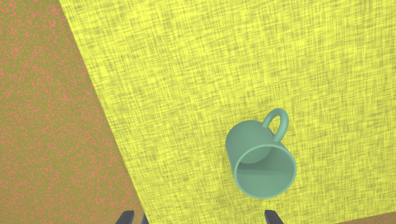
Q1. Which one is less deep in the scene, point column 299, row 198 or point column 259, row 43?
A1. Point column 259, row 43.

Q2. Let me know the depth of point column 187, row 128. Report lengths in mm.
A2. 338 mm.

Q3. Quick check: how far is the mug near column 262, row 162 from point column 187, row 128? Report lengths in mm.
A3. 132 mm.

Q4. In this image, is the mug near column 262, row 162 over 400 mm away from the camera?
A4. No.

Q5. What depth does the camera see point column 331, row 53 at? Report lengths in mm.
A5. 305 mm.

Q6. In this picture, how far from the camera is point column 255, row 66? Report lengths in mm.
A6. 310 mm.

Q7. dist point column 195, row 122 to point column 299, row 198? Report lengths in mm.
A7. 231 mm.

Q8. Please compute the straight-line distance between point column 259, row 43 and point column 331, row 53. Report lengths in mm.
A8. 105 mm.

